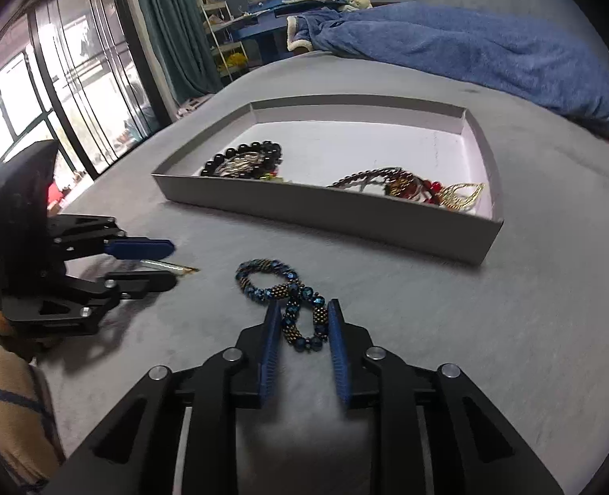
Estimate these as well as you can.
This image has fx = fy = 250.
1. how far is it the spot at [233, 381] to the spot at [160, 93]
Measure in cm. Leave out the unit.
229.6
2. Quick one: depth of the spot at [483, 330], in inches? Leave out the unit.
3.8
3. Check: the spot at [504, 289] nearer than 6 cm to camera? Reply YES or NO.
NO.
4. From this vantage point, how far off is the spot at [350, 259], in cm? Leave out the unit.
14.3
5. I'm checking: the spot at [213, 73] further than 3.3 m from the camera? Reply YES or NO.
NO.
